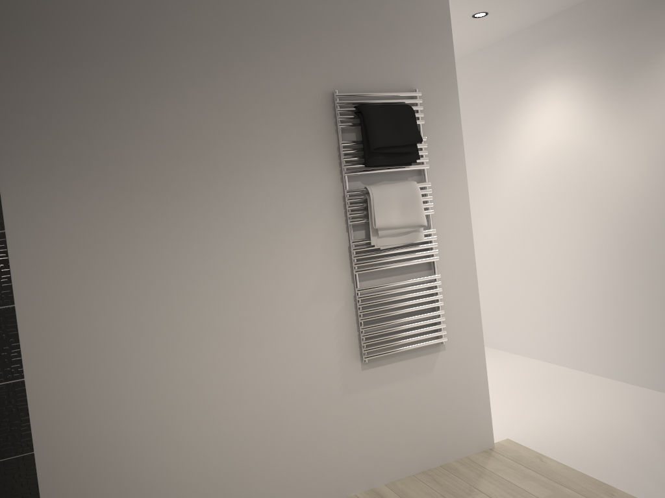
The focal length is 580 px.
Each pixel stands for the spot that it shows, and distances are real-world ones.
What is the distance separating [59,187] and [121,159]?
25 cm

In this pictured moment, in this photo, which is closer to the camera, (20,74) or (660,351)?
(20,74)

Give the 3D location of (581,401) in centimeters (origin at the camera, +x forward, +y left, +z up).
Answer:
(358, -155, -107)

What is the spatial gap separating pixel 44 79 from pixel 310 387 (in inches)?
66.6

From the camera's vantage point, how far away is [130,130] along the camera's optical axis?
2327 millimetres

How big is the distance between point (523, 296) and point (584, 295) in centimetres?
61

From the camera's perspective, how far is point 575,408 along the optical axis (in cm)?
347

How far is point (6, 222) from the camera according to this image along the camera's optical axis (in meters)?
2.14

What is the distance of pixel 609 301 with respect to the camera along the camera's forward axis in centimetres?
386

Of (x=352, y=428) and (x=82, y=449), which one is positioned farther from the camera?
(x=352, y=428)

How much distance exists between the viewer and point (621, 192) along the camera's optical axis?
3672 millimetres

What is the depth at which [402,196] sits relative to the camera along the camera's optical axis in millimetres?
2746

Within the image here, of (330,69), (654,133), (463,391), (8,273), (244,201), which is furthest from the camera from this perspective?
(654,133)

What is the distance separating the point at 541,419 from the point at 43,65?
3136 mm

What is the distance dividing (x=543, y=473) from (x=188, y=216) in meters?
2.03

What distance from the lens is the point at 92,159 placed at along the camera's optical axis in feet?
7.43

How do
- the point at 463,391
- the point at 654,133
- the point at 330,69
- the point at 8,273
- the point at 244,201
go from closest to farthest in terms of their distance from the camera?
the point at 8,273 < the point at 244,201 < the point at 330,69 < the point at 463,391 < the point at 654,133

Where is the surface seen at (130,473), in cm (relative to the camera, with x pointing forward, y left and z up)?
(231, 81, -98)

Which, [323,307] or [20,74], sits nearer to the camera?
[20,74]

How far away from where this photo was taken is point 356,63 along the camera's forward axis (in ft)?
9.03

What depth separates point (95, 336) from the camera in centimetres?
226

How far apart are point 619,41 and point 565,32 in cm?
45

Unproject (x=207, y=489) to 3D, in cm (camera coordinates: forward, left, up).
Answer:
(243, 53, -110)
